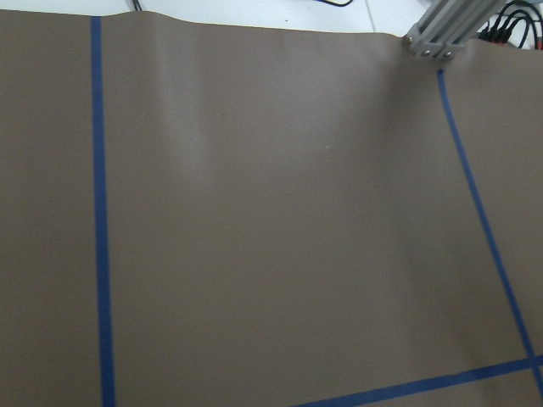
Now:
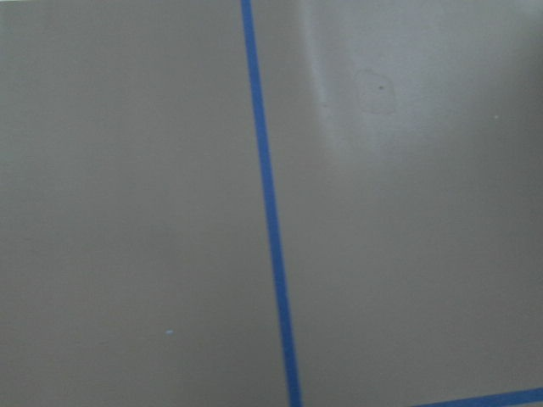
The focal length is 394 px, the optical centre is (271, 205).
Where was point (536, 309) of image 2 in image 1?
[363, 319]
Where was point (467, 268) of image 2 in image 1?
[302, 281]
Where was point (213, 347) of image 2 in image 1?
[34, 366]
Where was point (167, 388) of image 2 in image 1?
out of view
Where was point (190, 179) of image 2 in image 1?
[26, 191]
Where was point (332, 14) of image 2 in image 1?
[191, 41]
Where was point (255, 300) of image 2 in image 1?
[86, 316]
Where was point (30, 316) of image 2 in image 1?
out of view
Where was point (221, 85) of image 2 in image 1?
[71, 99]
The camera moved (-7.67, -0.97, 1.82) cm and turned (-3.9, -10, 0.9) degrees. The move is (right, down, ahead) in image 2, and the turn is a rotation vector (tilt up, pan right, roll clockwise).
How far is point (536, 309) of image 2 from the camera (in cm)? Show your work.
Same point in image 1: (363, 319)
Lens distortion: small
Without the rotation = (363, 319) rotated by (3.9, 10, -0.9) degrees = (439, 294)
Disparity in x = 439 - 536 = -97 px
Pixels from centre = 439 - 271 = 168 px
Depth = (focal length * move right - pixels from centre * move ahead) / disparity = (394 * (-7.67) - 168 * 1.82) / (-97) = (-3021.98 - 305.76) / (-97) = -3327.74 / (-97) = 34.3 cm
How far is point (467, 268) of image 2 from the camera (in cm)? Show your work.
Same point in image 1: (302, 281)
Lens distortion: small
Without the rotation = (302, 281) rotated by (3.9, 10, -0.9) degrees = (373, 254)
Disparity in x = 373 - 467 = -94 px
Pixels from centre = 373 - 271 = 102 px
Depth = (focal length * move right - pixels from centre * move ahead) / disparity = (394 * (-7.67) - 102 * 1.82) / (-94) = (-3021.98 - 185.64) / (-94) = -3207.62 / (-94) = 34.1 cm
